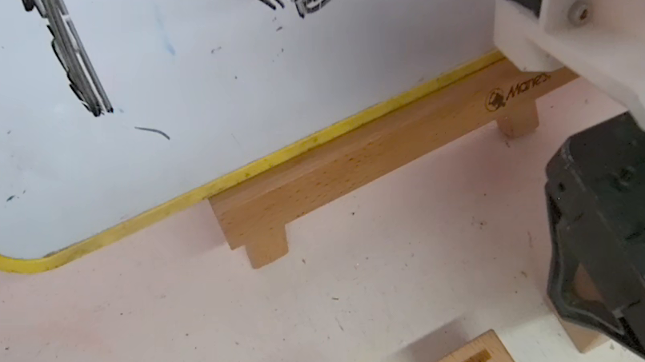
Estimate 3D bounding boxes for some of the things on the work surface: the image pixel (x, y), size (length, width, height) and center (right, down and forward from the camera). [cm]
1. wooden board stand: [254, 215], [17.0, 2.0, 5.8], [3.7, -0.1, 25.3] cm

